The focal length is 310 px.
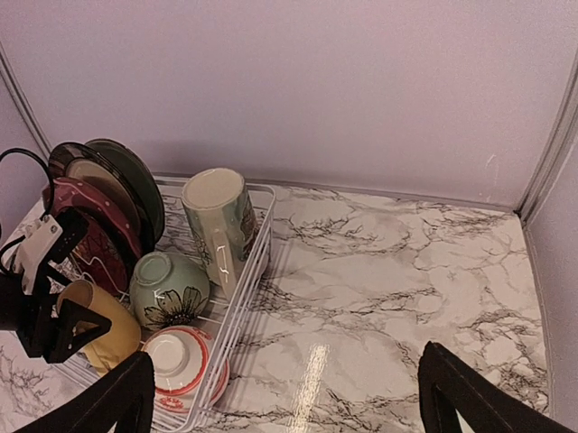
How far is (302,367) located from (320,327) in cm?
5.8

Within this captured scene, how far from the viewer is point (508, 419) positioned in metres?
0.046

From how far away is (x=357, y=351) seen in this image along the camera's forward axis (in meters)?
0.348

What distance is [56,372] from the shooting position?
1.142ft

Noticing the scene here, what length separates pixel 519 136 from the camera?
0.387 m

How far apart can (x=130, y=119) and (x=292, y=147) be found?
35.1 centimetres

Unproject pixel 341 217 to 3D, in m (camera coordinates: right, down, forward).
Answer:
(0.098, 0.006, 0.502)

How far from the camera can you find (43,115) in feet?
2.105

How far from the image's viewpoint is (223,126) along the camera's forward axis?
54.3 cm

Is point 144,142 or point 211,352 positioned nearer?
point 211,352

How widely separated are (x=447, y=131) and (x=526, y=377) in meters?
0.377

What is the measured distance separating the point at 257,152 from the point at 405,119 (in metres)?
0.268

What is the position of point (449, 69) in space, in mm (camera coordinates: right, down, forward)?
(235, -203, 361)

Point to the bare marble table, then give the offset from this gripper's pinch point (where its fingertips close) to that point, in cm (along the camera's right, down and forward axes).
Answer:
[389,298], offset (14.5, 6.1, 29.9)

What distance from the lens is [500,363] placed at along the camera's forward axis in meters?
0.297

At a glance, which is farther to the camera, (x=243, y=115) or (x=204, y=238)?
(x=243, y=115)

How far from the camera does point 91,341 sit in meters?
0.271

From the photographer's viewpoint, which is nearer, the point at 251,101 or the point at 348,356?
the point at 348,356
